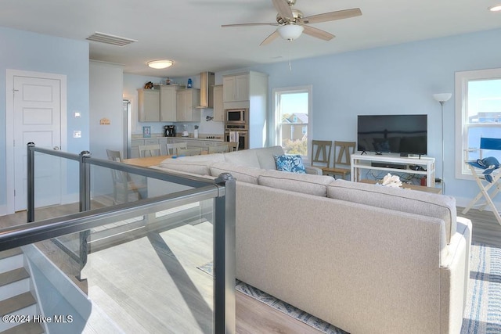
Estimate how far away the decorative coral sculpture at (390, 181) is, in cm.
320.3
